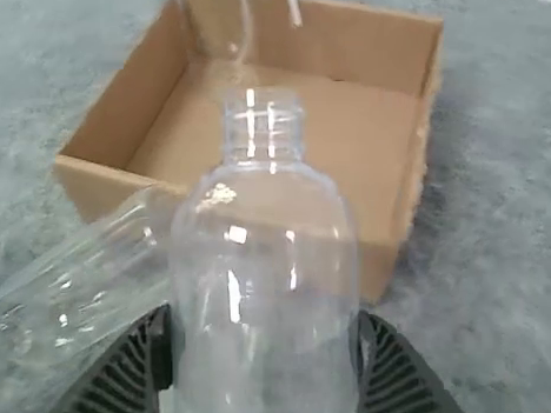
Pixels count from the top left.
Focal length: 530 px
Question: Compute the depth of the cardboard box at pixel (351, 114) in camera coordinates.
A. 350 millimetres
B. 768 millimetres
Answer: A. 350 millimetres

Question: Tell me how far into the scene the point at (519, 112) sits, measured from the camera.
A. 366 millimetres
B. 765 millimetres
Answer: A. 366 millimetres

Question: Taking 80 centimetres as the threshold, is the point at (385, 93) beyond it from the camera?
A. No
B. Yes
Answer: A. No

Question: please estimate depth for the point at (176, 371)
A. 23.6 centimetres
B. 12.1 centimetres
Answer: B. 12.1 centimetres

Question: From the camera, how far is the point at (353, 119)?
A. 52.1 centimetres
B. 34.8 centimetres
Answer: B. 34.8 centimetres

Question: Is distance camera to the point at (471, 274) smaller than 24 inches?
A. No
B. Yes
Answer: B. Yes

